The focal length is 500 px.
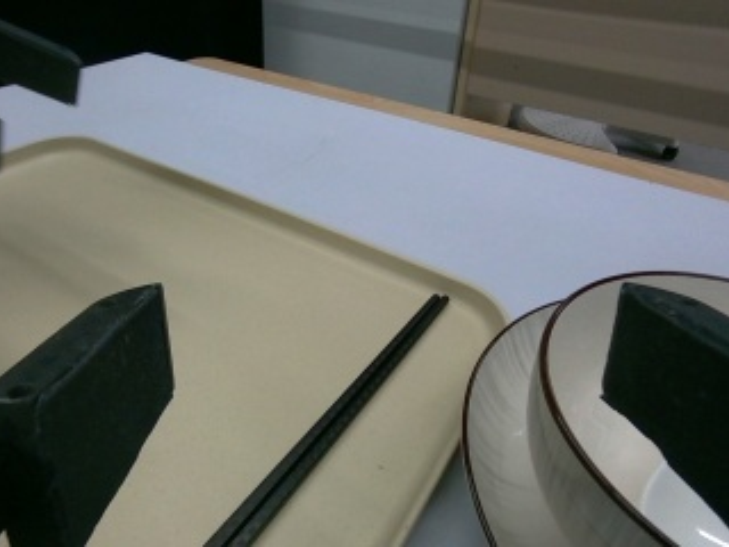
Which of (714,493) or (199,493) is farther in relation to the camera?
(199,493)

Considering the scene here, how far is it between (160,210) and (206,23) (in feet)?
3.379

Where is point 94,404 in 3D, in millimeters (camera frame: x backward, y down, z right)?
(-66, 18, -37)

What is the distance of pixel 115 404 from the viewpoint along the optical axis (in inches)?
2.80

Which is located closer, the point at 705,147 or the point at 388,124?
the point at 388,124

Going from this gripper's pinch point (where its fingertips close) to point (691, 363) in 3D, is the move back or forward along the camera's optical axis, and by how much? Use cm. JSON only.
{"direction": "back", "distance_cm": 3.6}

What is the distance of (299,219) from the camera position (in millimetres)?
300

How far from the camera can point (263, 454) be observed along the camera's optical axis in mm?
183

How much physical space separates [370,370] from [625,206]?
24.7 cm

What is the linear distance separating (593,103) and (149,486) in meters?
1.436

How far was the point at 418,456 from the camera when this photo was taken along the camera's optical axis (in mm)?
186

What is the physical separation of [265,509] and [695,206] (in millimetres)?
357

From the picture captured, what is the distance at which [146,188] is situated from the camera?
34.5 cm

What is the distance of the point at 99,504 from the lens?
68 mm

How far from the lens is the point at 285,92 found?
0.532 metres

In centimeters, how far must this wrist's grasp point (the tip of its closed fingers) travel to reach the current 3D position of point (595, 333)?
8.8

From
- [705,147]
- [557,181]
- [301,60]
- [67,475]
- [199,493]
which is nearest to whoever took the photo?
[67,475]

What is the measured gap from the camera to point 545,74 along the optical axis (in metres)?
1.349

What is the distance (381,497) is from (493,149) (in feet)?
1.095

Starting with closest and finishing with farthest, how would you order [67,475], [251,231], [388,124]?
[67,475] → [251,231] → [388,124]

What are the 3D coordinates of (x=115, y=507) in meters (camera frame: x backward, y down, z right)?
(-0.164, 0.079, -0.085)

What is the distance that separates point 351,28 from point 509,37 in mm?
470

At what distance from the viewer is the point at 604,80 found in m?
1.280

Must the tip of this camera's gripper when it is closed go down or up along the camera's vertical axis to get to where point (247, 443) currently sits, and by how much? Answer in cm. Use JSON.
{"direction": "down", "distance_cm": 5.8}

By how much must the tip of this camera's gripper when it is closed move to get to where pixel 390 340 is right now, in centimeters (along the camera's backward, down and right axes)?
(-11.7, 2.5, 0.7)

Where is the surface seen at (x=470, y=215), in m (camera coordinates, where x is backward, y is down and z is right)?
(-0.337, -0.039, 0.071)

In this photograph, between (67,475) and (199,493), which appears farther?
(199,493)
